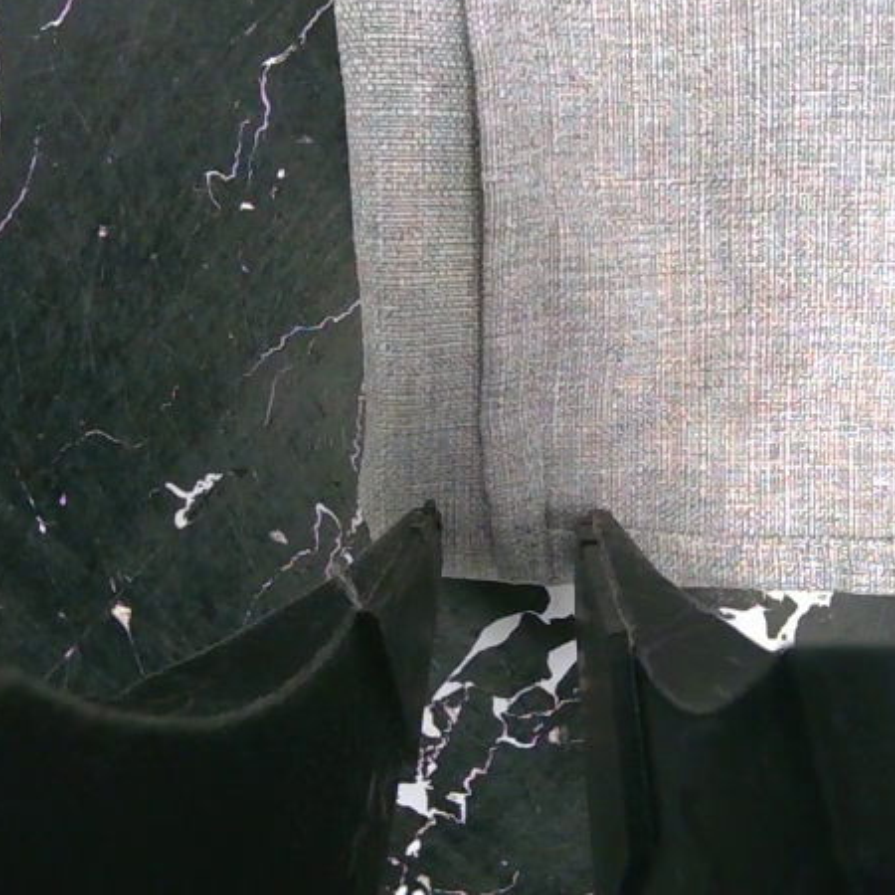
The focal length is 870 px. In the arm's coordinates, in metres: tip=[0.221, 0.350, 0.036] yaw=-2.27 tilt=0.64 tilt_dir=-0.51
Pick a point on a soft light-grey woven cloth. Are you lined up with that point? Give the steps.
Soft light-grey woven cloth: at (876, 233)
Where the gripper would land if it went straight down: (505, 518)
Gap right in the image ≈ 0.062 m
Gap up in the image ≈ 0.049 m
Image right, in the arm's axes = (cos(yaw), sin(yaw)) = (cos(-2.27), sin(-2.27)) = (-0.644, -0.765)
Image up, in the arm's axes = (-sin(yaw), cos(yaw)) = (0.765, -0.644)
Move = gap right * image right + gap up * image up = 0.062 * (-0.644, -0.765) + 0.049 * (0.765, -0.644) = (-0.002, -0.079) m
Target = tip + move = (0.221, 0.350) + (-0.002, -0.079) = (0.219, 0.271) m
Distance to move = sqrt((-0.002)^2 + (-0.079)^2) = 0.079 m
Lined up (within 0.02 m)? 0.079 >= 0.02, so no
